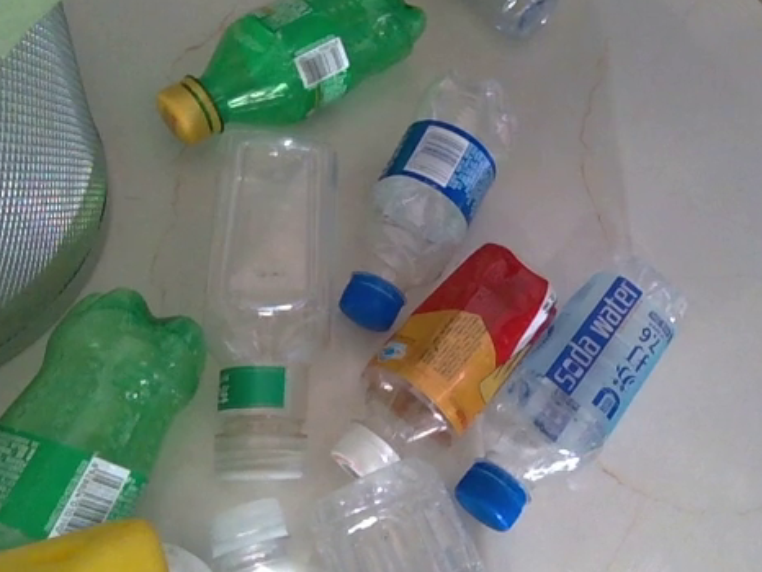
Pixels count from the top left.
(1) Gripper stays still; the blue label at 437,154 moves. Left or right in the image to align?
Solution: right
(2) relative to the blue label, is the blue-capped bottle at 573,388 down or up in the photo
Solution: down
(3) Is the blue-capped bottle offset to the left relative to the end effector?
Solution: no
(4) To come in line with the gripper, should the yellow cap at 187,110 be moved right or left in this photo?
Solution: right
